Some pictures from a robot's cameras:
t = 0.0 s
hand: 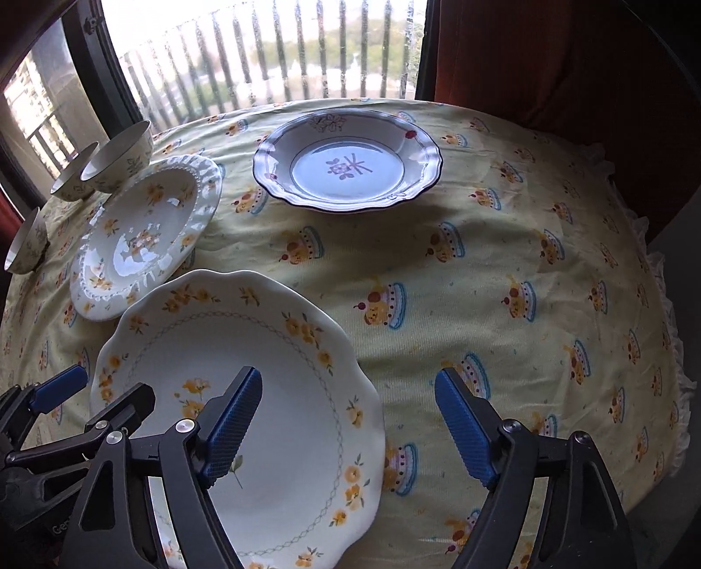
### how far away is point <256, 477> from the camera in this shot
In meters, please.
about 0.139 m

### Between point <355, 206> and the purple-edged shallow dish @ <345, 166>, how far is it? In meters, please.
about 0.091 m

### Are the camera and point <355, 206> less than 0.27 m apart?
yes

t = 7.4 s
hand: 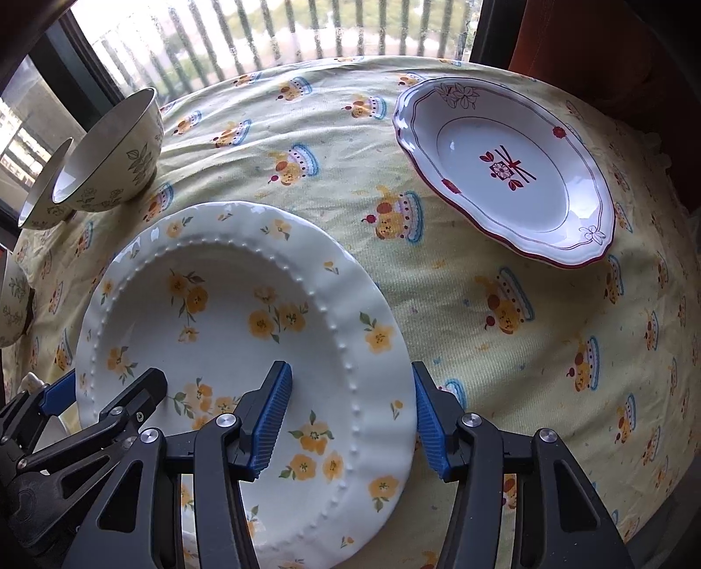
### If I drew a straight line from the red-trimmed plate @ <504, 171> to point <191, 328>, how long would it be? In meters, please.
about 0.235 m

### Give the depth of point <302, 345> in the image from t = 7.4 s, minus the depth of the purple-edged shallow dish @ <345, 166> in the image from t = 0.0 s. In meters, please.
-0.125 m

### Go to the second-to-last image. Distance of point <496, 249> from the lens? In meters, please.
about 0.211 m

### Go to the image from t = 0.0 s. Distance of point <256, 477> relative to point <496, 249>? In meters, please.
about 0.259 m

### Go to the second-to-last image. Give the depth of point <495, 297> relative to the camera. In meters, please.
about 0.194 m

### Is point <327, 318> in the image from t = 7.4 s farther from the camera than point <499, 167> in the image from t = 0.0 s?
no

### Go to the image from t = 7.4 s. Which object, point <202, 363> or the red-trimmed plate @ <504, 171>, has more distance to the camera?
the red-trimmed plate @ <504, 171>

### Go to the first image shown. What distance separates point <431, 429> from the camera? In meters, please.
about 0.157 m

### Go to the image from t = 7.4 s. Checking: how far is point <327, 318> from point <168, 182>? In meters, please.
about 0.193 m

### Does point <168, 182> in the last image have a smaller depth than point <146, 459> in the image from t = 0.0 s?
no

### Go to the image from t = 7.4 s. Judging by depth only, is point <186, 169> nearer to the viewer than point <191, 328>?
no

